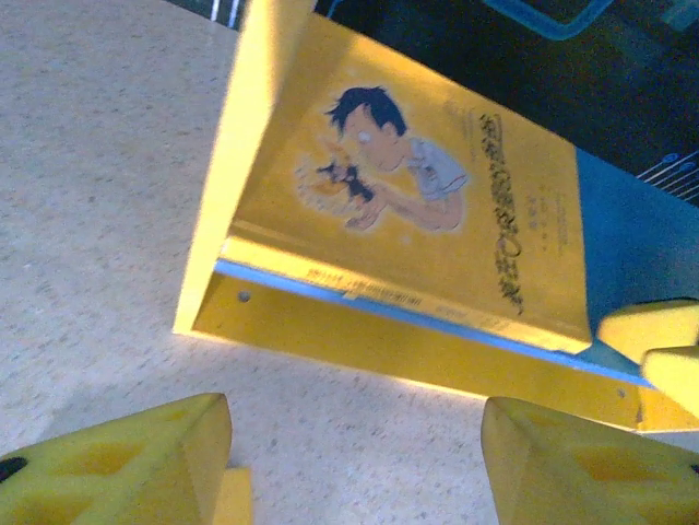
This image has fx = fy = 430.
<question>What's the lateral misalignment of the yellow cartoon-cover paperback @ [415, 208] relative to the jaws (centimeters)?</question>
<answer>right: 3.1 centimeters</answer>
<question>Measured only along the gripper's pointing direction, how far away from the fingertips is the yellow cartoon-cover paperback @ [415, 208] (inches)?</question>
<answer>5.8 inches</answer>
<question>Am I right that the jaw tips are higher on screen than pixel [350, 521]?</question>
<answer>yes</answer>
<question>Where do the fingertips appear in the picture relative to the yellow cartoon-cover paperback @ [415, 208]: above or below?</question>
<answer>below</answer>
